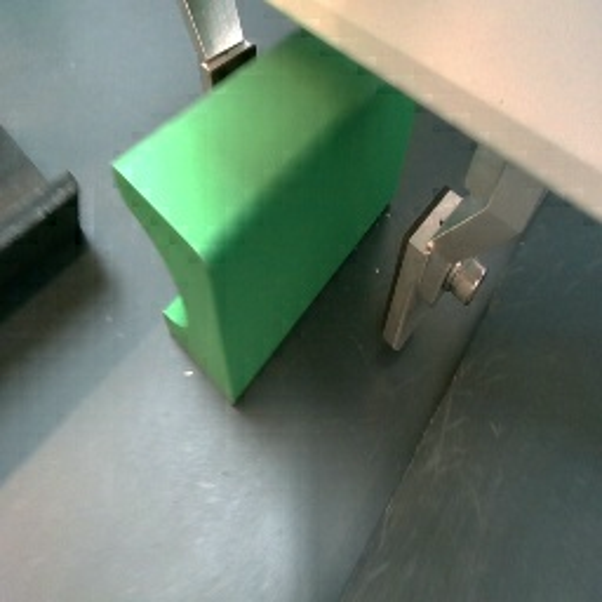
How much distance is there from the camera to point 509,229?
89 millimetres

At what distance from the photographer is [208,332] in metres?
0.10

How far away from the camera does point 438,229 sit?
104 millimetres

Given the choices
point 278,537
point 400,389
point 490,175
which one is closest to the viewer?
point 490,175

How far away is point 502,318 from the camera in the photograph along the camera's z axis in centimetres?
12.4

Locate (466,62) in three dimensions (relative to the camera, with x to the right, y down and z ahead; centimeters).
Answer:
(2.9, -3.1, 6.2)

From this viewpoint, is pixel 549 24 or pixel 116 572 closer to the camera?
pixel 549 24

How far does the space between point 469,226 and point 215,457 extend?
9.1 cm

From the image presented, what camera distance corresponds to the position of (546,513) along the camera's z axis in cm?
7.9

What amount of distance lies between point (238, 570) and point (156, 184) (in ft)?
0.27

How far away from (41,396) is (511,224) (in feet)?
0.49

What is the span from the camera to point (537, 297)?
12.2 centimetres

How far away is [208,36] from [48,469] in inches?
5.03

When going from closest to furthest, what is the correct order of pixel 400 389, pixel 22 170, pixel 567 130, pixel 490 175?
pixel 567 130 < pixel 490 175 < pixel 400 389 < pixel 22 170

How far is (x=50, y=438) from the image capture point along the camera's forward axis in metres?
0.12

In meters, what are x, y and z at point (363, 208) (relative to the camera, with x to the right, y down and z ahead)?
(0.026, -0.026, 0.139)

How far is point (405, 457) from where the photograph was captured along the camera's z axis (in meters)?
0.12

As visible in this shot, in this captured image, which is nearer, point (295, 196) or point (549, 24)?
point (549, 24)

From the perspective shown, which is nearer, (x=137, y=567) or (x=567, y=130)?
(x=567, y=130)

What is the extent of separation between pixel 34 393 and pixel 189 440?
0.186 feet

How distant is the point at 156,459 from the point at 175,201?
0.219 feet

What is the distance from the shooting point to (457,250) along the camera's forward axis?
10.1 cm

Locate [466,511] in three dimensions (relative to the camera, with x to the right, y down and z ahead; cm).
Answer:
(4.2, 3.9, 8.9)
